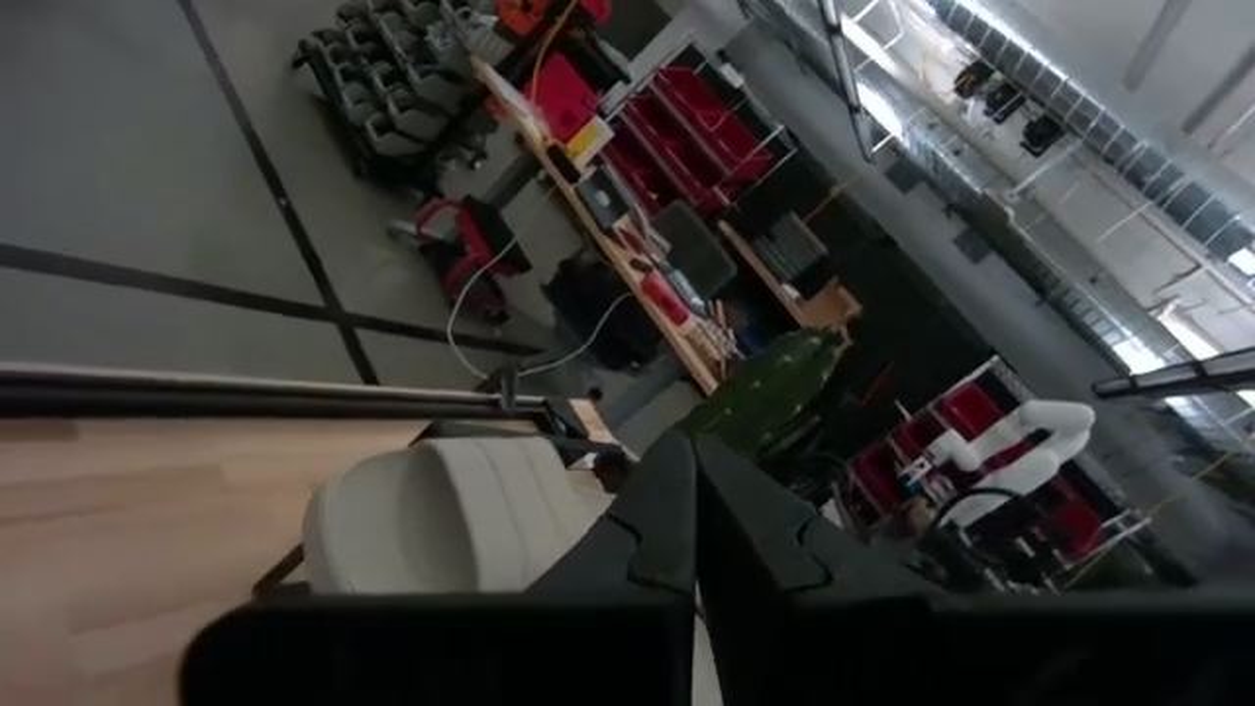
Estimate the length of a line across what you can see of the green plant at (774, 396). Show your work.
True size ≈ 6.0 cm
Edges: (743, 363), (793, 416)
Apparent size = √((793 - 743)² + (416 - 363)²) = 73 px
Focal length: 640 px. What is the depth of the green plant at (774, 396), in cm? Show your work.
Distance from the camera = focal length · true size / apparent size = 640 · 6.0 / 73 = 52.6 cm
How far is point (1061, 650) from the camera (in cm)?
3.5
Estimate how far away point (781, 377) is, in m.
0.51
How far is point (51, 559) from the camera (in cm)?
33.0
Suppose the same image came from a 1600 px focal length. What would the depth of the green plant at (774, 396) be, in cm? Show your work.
Distance from the camera = focal length · true size / apparent size = 1600 · 6.0 / 73 = 131.5 cm
